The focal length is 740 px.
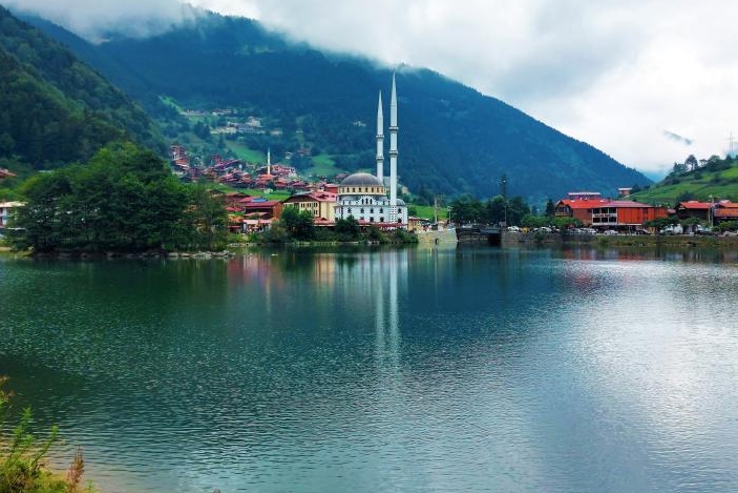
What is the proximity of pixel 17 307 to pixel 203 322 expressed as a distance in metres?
10.2

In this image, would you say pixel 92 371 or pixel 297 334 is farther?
pixel 297 334

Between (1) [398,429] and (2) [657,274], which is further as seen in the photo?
(2) [657,274]

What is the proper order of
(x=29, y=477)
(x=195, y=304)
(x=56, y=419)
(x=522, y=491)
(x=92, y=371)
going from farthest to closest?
(x=195, y=304), (x=92, y=371), (x=56, y=419), (x=522, y=491), (x=29, y=477)

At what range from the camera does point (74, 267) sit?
64487mm

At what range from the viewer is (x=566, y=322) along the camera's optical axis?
3440 centimetres

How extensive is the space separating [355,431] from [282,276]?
40.1m

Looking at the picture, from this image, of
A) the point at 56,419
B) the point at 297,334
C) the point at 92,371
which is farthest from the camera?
the point at 297,334

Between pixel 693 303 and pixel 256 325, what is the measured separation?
2457cm

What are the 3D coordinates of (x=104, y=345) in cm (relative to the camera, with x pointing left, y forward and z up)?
(944, 2619, -352)

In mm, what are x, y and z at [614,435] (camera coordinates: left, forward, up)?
(-5494, 17202, -4232)

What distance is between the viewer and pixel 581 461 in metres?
15.4

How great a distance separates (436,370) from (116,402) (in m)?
9.74

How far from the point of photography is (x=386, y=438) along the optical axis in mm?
16418

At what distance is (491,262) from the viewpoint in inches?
3086

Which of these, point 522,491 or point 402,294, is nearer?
point 522,491

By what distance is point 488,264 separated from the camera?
74770 mm

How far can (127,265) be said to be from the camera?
6807 centimetres

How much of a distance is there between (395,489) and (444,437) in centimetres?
316

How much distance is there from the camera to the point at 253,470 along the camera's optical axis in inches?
558

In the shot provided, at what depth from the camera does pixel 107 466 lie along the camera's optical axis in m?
13.9

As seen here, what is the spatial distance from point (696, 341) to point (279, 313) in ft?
58.7

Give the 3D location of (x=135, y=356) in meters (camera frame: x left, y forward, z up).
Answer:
(7.70, 24.33, -3.64)
